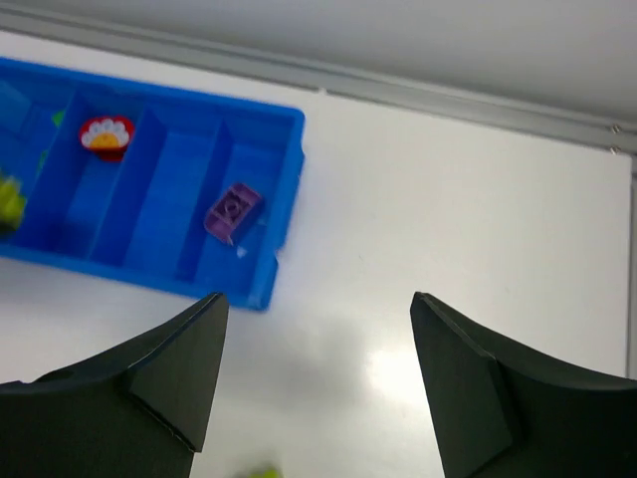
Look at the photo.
Prompt: If the blue tray @ 122,221 were knocked straight sideways toward the closer of the photo's left and right edges, which edge would it head for, left or right?
Response: Left

Prompt: Would a person facing the camera need to reach to their left to get the blue tray @ 122,221?
Response: No

